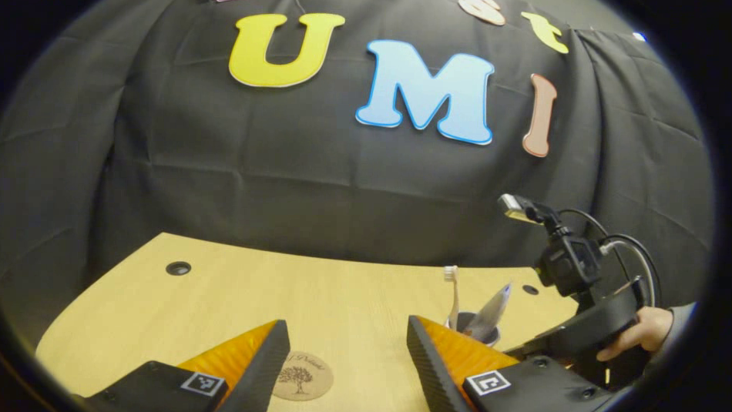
Can you tell how far the spot at pixel (213,210) is from the camera? Report lengths in centimeters. Around 67.3cm
When you look at this picture and think about how far things are from the camera, which would you say is nearer, the spot at pixel (481,359) or the spot at pixel (273,330)? The spot at pixel (481,359)
how far the spot at pixel (273,330) from the spot at pixel (481,359)
Report lengths in centimeters. Around 11.3cm
Depth of the spot at pixel (298,31) from the viewer? Report lengths in centimeters. Around 57.5cm
depth of the spot at pixel (337,113)
Report lengths in centimeters. Around 65.6cm
If you stretched a string from the spot at pixel (337,113) straight to the spot at pixel (272,139), how long would it be? Report lengths in centimeters. Around 20.3cm
